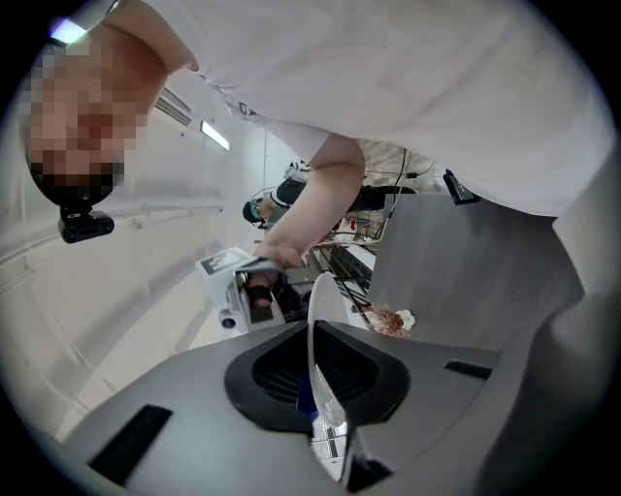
point [184, 161] observed depth:
2.3 m
point [438, 300] range from camera:
0.5 m
lens-to-point [279, 153] distance:
4.4 m
farther object (point [208, 185] | point [258, 187]):
Point [258, 187]
camera depth of point [434, 296]:
0.5 m
depth of point [194, 321]:
3.0 m
distance between point [438, 300] and point [208, 185]:
4.8 m
